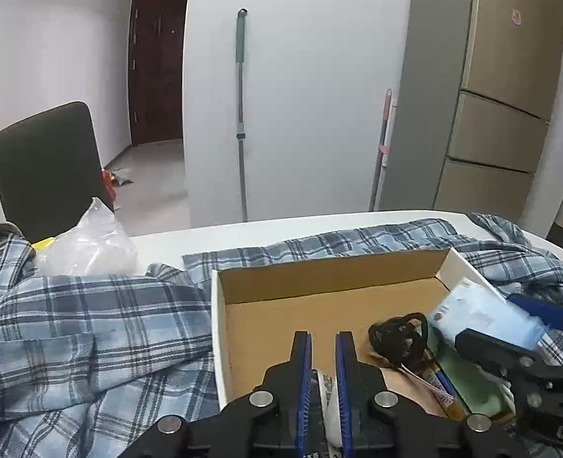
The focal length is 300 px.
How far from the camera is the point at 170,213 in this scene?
81.39 inches

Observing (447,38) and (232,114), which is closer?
(447,38)

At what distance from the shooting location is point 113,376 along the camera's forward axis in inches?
6.64

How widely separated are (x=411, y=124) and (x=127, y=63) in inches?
141.80

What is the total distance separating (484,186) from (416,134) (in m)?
0.348

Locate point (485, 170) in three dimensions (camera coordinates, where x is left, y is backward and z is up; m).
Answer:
(-0.744, -0.920, 0.242)

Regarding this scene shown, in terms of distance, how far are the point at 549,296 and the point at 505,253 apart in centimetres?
8.3

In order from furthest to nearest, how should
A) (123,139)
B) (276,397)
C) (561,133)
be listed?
(123,139) > (561,133) > (276,397)

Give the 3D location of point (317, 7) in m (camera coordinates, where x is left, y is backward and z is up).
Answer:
(-0.110, -1.003, 0.931)

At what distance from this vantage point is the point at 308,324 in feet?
0.787

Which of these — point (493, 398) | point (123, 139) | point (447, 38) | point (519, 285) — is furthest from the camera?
point (123, 139)

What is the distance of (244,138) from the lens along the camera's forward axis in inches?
48.89

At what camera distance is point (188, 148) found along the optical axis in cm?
124.6

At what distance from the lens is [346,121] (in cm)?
127.4

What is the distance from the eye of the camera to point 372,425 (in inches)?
2.53

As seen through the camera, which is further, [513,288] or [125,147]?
[125,147]

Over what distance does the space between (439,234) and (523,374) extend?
1.083 feet

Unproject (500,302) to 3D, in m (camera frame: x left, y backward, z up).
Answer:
(-0.135, -0.147, -0.043)

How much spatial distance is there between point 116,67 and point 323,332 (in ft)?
12.425

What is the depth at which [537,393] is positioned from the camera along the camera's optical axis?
7.4 cm

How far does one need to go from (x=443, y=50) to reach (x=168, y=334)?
1.169m

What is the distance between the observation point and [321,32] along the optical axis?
1064 millimetres
